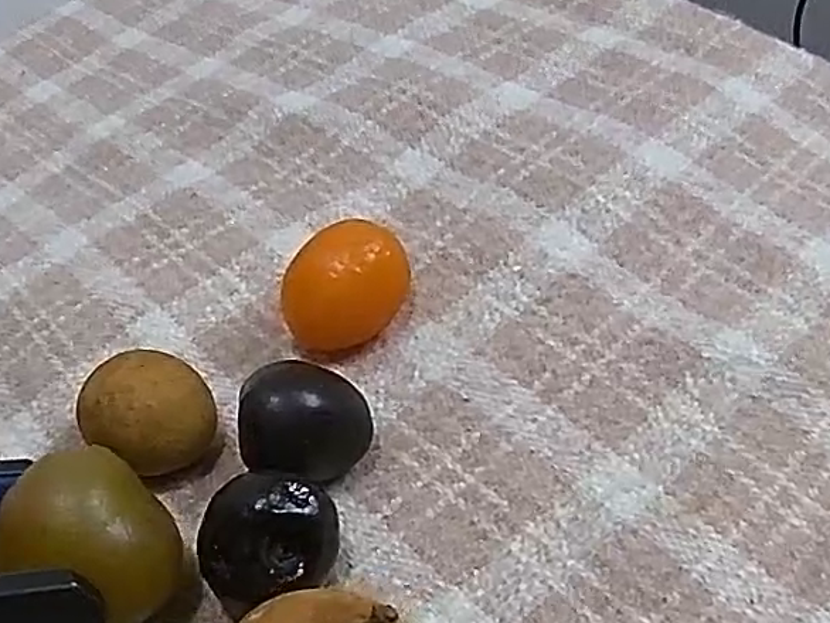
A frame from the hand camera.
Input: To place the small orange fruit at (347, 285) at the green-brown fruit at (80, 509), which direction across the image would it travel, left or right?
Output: Left.
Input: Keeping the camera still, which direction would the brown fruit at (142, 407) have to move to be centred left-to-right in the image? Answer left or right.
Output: Right.
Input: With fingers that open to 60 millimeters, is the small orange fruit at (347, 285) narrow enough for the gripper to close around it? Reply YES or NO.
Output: YES.
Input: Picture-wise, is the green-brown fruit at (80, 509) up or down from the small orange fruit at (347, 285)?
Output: Down.
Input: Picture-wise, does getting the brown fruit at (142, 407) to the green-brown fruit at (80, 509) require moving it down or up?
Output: Down.
